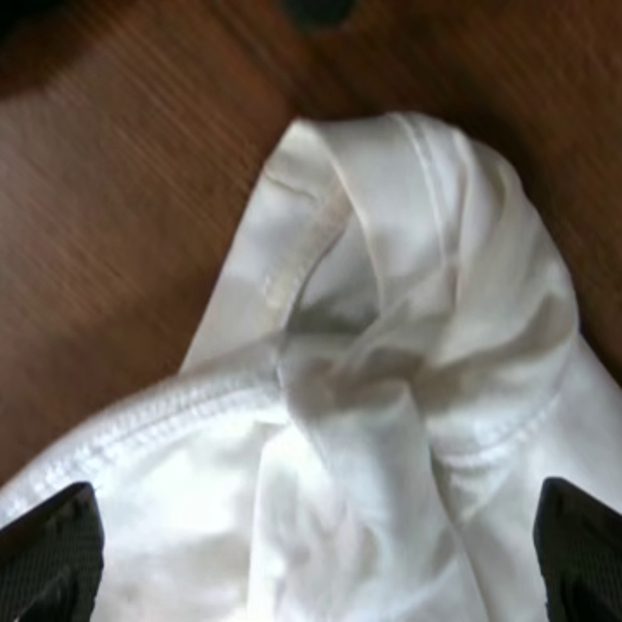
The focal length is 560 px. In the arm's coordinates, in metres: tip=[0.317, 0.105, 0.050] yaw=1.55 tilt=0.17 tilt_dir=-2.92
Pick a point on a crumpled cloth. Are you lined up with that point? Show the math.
Crumpled cloth: at (408, 346)
Spot straight below the gripper: (326, 405)
Error right in the image ≈ 0.020 m
Error up in the image ≈ 0.010 m
Image right, in the arm's axes = (cos(yaw), sin(yaw)) = (cos(1.55), sin(1.55)) = (0.021, 1.000)
Image up, in the arm's axes = (-sin(yaw), cos(yaw)) = (-1.000, 0.021)
Move = error right × image right + error up × image up = 0.020 × (0.021, 1.000) + 0.010 × (-1.000, 0.021) = (-0.010, 0.020) m
Target = tip + move = (0.317, 0.105) + (-0.010, 0.020) = (0.307, 0.125) m
Distance to move = √((-0.010)² + 0.020²) = 0.022 m
Lined up (within 0.02 m)? 0.022 ≥ 0.02, so no
